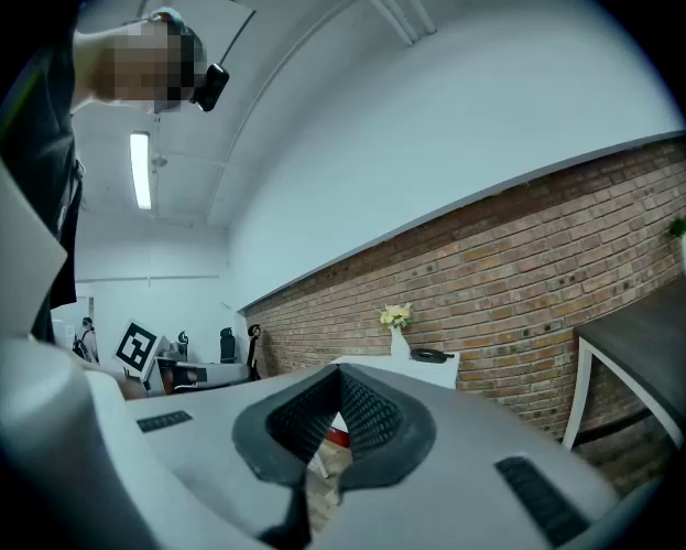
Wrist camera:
Q: Which object, the spot at (237, 241) or the umbrella at (433, 355), has more distance to the camera?
A: the spot at (237, 241)
B: the umbrella at (433, 355)
A: A
Q: What's farther from the viewpoint: the spot at (444, 225) or the spot at (344, 303)?
A: the spot at (444, 225)
B: the spot at (344, 303)
A: B
Q: Depth estimate for the spot at (286, 222), please.
A: 136.4 cm
B: 291.3 cm
C: 621.9 cm
A: A
Q: What's the camera's distance to the spot at (331, 284)?
A: 122.1 cm
B: 71.8 cm
C: 207.6 cm
D: 42.2 cm
A: A
